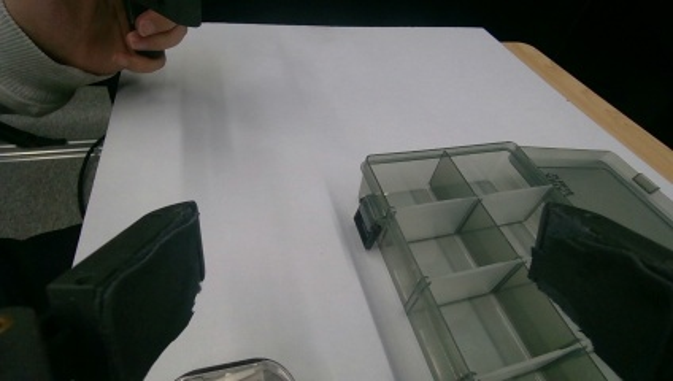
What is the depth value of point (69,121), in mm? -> Around 1131 millimetres.
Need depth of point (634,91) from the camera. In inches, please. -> Roughly 44.7 inches from the viewpoint.
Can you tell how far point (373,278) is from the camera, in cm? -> The camera is 22.5 centimetres from point (373,278).
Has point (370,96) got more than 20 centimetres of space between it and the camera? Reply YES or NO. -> YES.
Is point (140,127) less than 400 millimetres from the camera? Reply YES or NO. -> YES.
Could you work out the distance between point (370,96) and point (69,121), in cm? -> That's roughly 119.9 centimetres.
